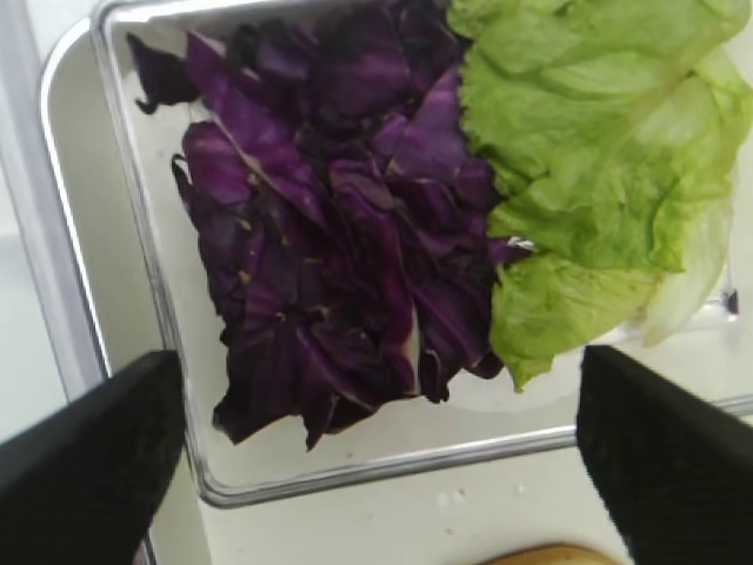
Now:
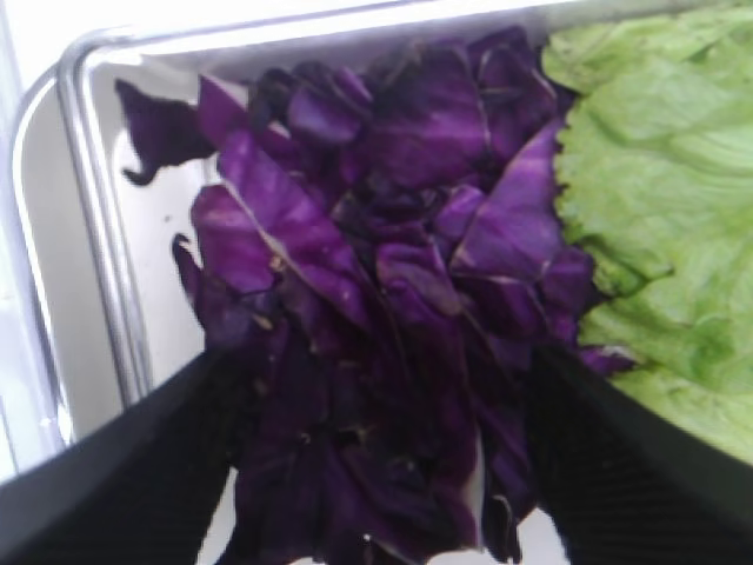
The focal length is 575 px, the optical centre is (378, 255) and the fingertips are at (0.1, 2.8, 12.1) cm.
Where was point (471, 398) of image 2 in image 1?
[406, 277]
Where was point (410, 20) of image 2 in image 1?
out of view
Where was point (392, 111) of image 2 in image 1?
[335, 54]
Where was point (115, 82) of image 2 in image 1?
[127, 36]
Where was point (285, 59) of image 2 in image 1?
[253, 17]
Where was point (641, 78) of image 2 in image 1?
[515, 26]
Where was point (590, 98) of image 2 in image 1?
[478, 42]
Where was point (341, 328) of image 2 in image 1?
[304, 226]
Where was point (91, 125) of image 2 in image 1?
[113, 65]
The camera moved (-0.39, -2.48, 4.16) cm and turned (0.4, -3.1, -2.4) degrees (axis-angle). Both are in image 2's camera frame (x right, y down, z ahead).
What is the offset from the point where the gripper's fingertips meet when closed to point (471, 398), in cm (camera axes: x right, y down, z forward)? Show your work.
Match in image 1: (406, 277)
Lens distortion: small
Corrected for the turn = (406, 277) rotated by (-0.4, 3.1, 2.4) degrees = (436, 283)
Shift in y = 283 - 398 = -115 px
Pixels from centre = 283 - 255 = 28 px
Depth = (focal length * move down - pixels from centre * move ahead) / shift = (575 * (-2.48) - 28 * 4.16) / (-115) = (-1426 - 116.48) / (-115) = -1542.48 / (-115) = 13.4 cm
Right of the camera = (x - centre x) * depth / focal length = (471 - 378) * 13.4 / 575 = 2.2 cm
Down from the camera = (y - centre y) * depth / focal length = (398 - 255) * 13.4 / 575 = 3.3 cm
From the fingertips = (right, down, depth) - fingertips = (2.2, 3.3, 13.4) - (0.1, 2.8, 12.1) = (2.1, 0.5, 1.3) cm
Between the fingers? maybe
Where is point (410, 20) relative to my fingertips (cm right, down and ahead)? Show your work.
Match in image 1: out of view, so can't triangulate
Depth: about 10.9 cm
Right of the camera = (x - centre x) * depth / focal length = (410 - 378) * 10.9 / 575 = 0.6 cm
Down from the camera = (y - centre y) * depth / focal length = (20 - 255) * 10.9 / 575 = -4.5 cm
From the fingertips = (right, down, depth) - fingertips = (0.6, -4.5, 10.9) - (0.1, 2.8, 12.1) = (0.5, -7.3, -1.2) cm
Between the fingers? no
